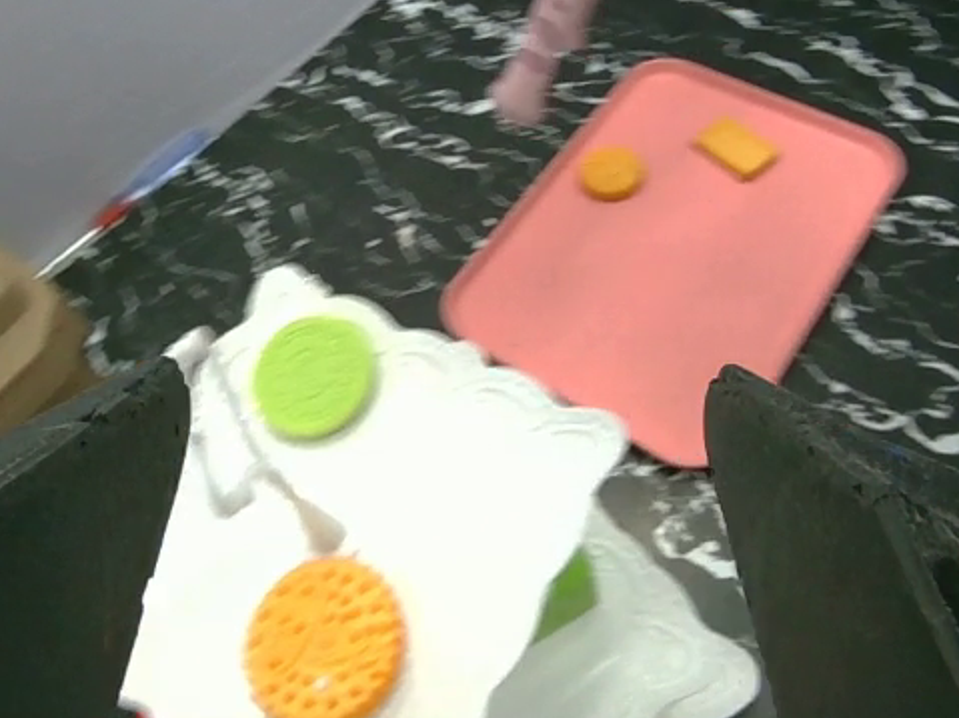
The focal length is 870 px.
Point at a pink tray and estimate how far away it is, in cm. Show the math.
Position in the image: (623, 295)
Edge pixels: (551, 164), (813, 322)
Span in the image = √((813 - 551)² + (322 - 164)²) = 306 px
Physical span ≈ 22.4 cm
Depth = focal length × physical span / span in the image = 870 × 22.4 / 306 = 63.7 cm
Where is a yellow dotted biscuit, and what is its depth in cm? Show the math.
Position in the image: (327, 629)
Edge pixels: (245, 648), (403, 648)
Span in the image = 403 - 245 = 158 px
Physical span ≈ 4.8 cm
Depth = focal length × physical span / span in the image = 870 × 4.8 / 158 = 26.4 cm
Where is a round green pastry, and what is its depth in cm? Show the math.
Position in the image: (315, 369)
Edge pixels: (258, 405), (373, 348)
Span in the image = √((373 - 258)² + (405 - 348)²) = 128 px
Physical span ≈ 4.4 cm
Depth = focal length × physical span / span in the image = 870 × 4.4 / 128 = 29.9 cm
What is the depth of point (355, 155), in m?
0.719
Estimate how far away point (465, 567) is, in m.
0.261
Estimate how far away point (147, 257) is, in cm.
68.9
